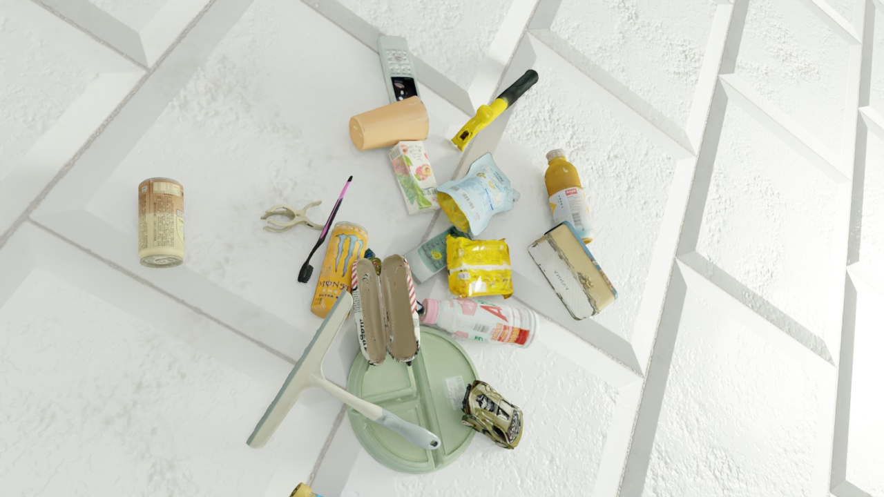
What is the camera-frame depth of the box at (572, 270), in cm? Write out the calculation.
Edges: (546, 232), (600, 312)
Actual size parallel to the image plane ≈ 17.4 cm
Apparent size = √((600 − 546)² + (312 − 232)²) = 97 px
Focal length ≈ 630 px
Depth = focal length × actual size / apparent size = 630 × 17.4 / 97 = 113.0 cm
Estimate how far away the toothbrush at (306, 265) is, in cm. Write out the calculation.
Edges: (349, 177), (301, 282)
Actual size parallel to the image plane ≈ 18.0 cm
Apparent size = √((349 − 301)² + (282 − 177)²) = 115 px
Depth = focal length × actual size / apparent size = 630 × 18.0 / 115 = 98.6 cm
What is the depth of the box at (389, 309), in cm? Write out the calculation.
Edges: (391, 255), (402, 362)
Actual size parallel to the image plane ≈ 15.9 cm
Apparent size = √((402 − 391)² + (362 − 255)²) = 108 px
Depth = focal length × actual size / apparent size = 630 × 15.9 / 108 = 92.8 cm
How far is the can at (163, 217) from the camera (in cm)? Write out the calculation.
Edges: (161, 177), (161, 267)
Actual size parallel to the image plane ≈ 12.4 cm
Apparent size = 267 − 177 = 90 px
Depth = focal length × actual size / apparent size = 630 × 12.4 / 90 = 86.8 cm
